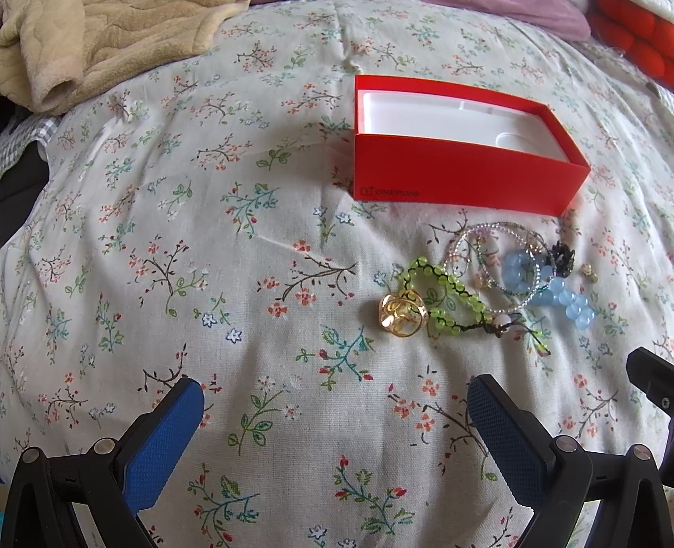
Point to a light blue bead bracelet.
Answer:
[560,295]

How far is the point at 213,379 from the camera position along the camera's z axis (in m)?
0.162

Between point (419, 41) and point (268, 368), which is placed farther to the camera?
point (419, 41)

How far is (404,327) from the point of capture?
0.173 m

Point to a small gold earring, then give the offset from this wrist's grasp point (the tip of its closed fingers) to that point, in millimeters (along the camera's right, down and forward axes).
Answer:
[590, 273], offset (197, -43, 49)

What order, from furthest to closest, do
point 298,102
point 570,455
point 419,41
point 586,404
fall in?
point 419,41, point 298,102, point 586,404, point 570,455

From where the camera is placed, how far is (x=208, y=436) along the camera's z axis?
0.475ft

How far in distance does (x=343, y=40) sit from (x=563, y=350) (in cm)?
41.8

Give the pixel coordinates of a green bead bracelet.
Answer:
(446, 297)

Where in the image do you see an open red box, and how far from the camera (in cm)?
(463, 177), 18.9 cm

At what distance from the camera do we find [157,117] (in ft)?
1.041

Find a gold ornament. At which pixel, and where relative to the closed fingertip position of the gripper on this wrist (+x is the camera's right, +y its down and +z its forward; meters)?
(402, 314), offset (0.038, -0.017, 0.044)

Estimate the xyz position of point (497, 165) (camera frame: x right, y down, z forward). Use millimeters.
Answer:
(106, -78, 175)

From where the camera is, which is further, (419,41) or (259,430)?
(419,41)

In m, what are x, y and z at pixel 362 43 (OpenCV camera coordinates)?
(0.033, -0.307, 0.306)

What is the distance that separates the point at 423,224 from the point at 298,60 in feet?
0.967

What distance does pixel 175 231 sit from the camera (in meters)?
0.213

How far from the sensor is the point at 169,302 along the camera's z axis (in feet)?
0.604

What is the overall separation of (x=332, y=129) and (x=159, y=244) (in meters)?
0.176

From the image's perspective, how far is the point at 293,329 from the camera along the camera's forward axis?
17.4 cm

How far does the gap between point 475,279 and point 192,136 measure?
0.292 m

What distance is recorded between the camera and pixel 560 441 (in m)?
0.060

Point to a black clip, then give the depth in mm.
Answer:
[563, 255], 180 mm
